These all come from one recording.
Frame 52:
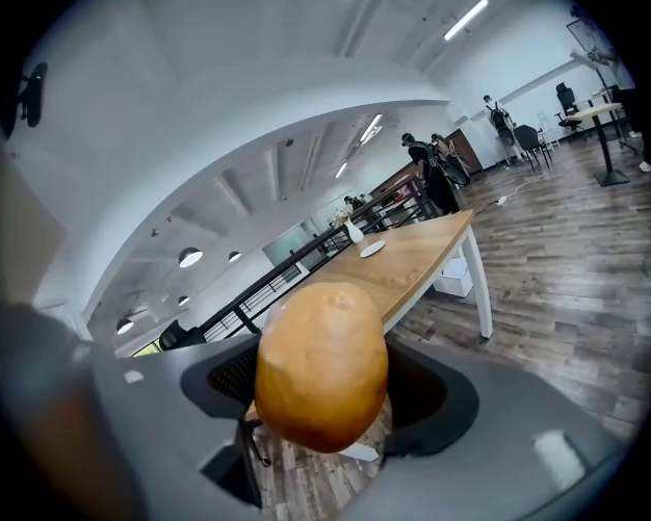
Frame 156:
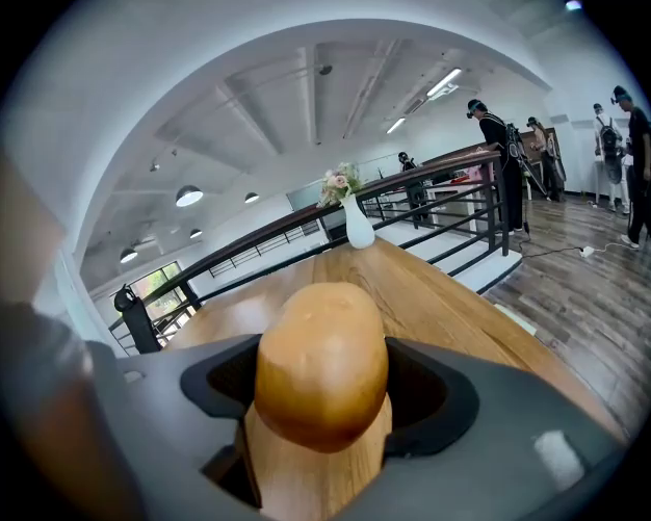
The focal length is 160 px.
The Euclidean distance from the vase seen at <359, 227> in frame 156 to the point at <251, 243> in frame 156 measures 0.59 m.
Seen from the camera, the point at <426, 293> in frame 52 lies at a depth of 1.35 m.
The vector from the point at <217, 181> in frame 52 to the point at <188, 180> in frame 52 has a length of 2.90 m.
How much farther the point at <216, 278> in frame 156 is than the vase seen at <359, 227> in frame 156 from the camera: 5.47 m.
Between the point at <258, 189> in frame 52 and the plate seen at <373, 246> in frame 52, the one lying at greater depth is the point at <258, 189> in frame 52.
